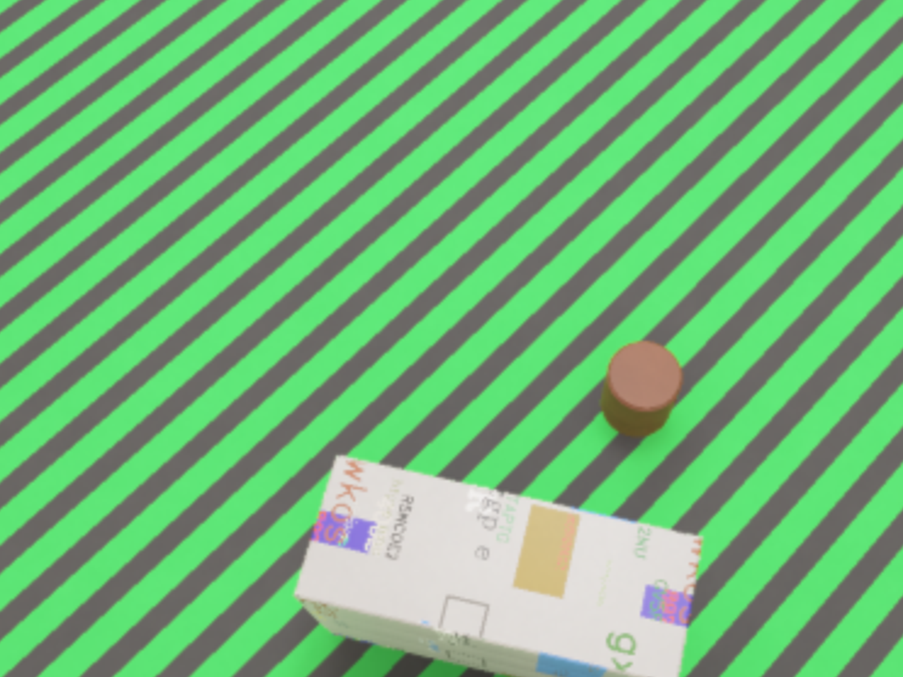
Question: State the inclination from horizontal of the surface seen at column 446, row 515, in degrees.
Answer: 0°

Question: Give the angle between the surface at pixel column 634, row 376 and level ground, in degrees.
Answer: 0°

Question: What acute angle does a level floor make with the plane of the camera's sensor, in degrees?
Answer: 24°

